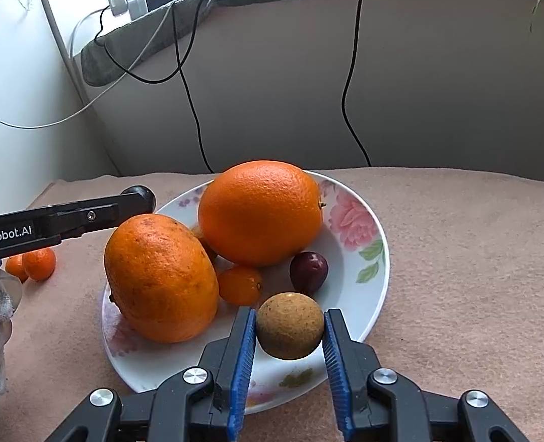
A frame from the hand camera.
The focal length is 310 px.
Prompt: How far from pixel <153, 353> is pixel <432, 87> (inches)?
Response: About 14.7 inches.

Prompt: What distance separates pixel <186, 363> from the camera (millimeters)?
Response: About 150 millimeters.

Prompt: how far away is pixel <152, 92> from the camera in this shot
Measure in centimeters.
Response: About 43.1 centimeters.

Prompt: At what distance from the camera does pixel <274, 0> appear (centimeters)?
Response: About 29.5 centimeters.

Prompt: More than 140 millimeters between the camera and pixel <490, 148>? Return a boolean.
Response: True

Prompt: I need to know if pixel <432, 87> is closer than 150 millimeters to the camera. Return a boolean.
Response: False

